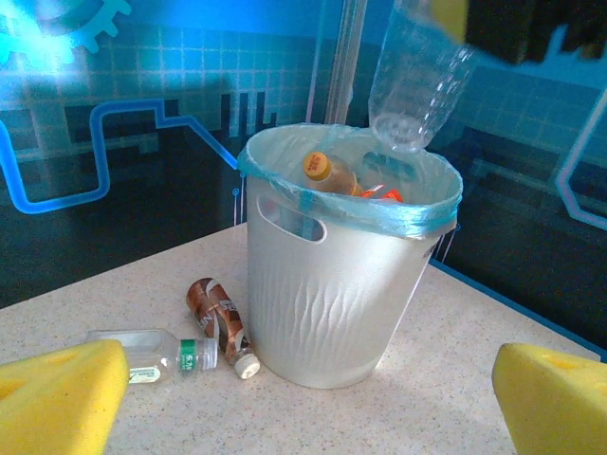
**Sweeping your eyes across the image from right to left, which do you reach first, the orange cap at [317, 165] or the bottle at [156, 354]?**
the orange cap

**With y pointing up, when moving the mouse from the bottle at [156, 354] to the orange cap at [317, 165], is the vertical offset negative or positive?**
positive

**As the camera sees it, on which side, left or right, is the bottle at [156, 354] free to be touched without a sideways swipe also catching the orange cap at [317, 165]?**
left

